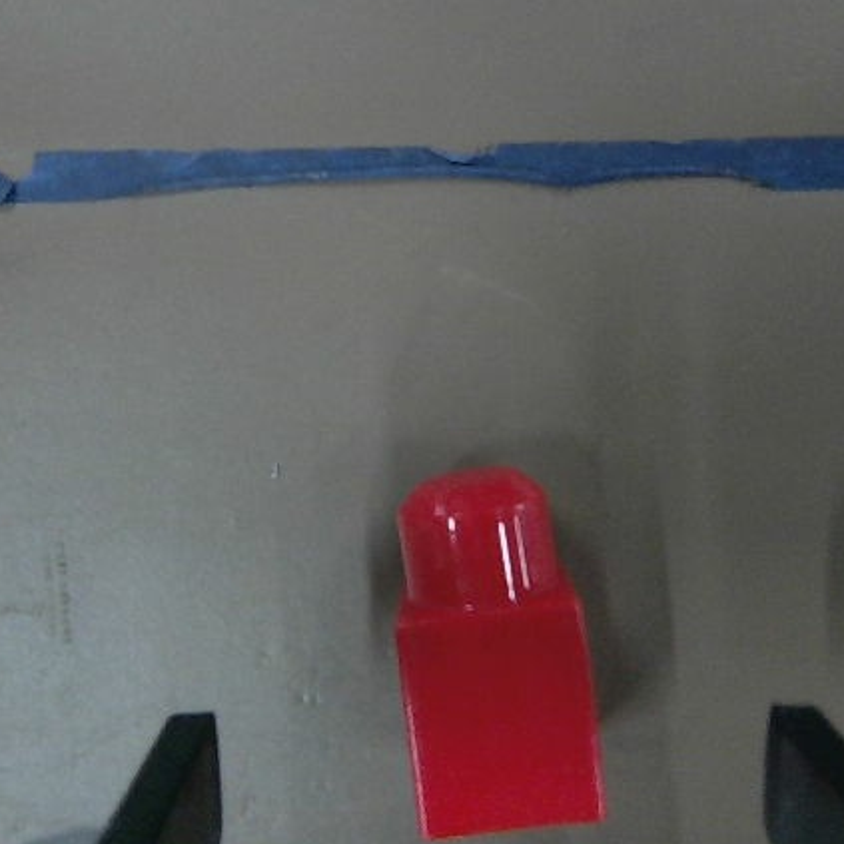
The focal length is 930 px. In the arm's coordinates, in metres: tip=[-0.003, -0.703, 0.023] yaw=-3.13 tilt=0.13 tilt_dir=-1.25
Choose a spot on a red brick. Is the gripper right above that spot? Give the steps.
Red brick: pixel (493, 689)
Going straight down, the gripper lands at: (487, 733)
Error right in the image ≈ 0.001 m
Error up in the image ≈ 0.011 m
Image right, in the arm's axes = (cos(yaw), sin(yaw)) = (cos(-3.13), sin(-3.13)) = (-1.000, -0.012)
Image up, in the arm's axes = (-sin(yaw), cos(yaw)) = (0.012, -1.000)
Move = error right × image right + error up × image up = 0.001 × (-1.000, -0.012) + 0.011 × (0.012, -1.000) = (-0.001, -0.011) m
Goal = tip + move = (-0.003, -0.703) + (-0.001, -0.011) = (-0.004, -0.714) m
Length of the move = √((-0.001)² + (-0.011)²) = 0.011 m
Lined up (within 0.02 m)? 0.011 < 0.02, so yes
